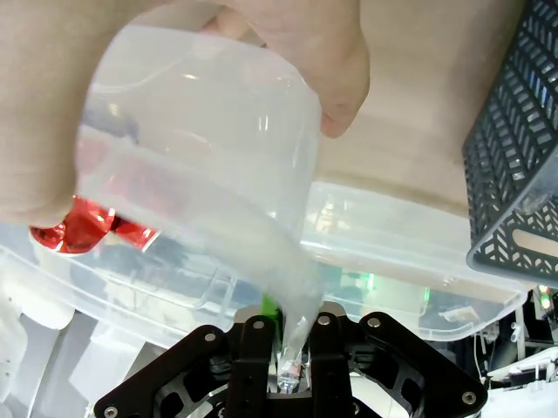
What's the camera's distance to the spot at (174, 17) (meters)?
0.240 m
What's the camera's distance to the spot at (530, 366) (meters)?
1.077 m
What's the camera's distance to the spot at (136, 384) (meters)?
0.080 m
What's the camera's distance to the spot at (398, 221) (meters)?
0.376 m
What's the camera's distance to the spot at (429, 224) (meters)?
0.373 m
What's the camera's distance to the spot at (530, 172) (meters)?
0.149 m
